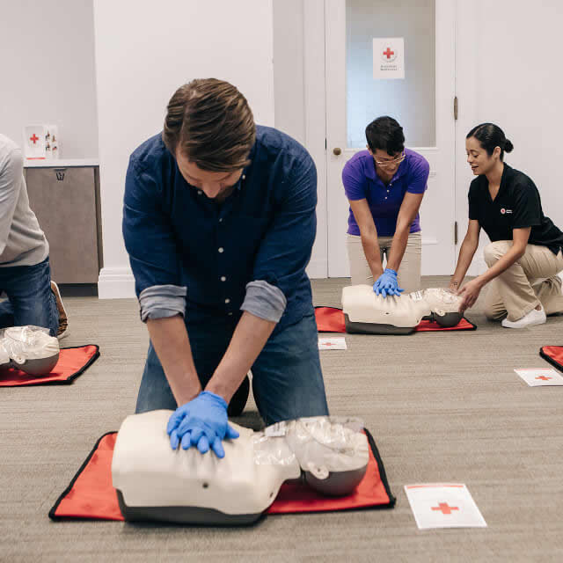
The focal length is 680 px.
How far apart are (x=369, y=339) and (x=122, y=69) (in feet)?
6.92

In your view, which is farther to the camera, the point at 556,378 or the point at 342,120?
the point at 342,120

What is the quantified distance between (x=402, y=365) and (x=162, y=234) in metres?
1.20

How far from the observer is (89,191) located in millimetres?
3744

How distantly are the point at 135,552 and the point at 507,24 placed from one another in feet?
13.1

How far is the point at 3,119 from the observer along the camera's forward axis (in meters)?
4.29

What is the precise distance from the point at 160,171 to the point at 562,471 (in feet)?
3.38

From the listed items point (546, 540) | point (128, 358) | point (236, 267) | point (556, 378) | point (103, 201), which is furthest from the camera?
point (103, 201)

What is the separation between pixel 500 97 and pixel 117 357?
2.98 m

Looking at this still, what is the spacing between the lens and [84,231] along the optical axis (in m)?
3.78

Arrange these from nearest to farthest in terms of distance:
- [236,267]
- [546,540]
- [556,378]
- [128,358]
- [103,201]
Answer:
[546,540]
[236,267]
[556,378]
[128,358]
[103,201]

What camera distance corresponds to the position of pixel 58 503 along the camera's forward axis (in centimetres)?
130

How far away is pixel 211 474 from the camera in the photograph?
3.85ft

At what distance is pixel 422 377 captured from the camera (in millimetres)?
2145

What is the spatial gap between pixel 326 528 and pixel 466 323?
181cm

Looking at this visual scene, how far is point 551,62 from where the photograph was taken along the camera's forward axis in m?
4.19

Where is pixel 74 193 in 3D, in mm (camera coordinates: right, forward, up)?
(-1134, 3748, 479)

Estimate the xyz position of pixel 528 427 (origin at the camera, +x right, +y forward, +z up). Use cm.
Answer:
(61, 170, -36)

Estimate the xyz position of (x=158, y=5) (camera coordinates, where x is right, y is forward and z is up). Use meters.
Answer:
(-0.66, 3.67, 1.48)

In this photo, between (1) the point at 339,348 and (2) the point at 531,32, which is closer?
(1) the point at 339,348

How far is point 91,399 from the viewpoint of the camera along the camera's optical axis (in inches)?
78.7

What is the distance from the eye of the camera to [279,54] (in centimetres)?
418

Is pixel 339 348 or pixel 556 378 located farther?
pixel 339 348
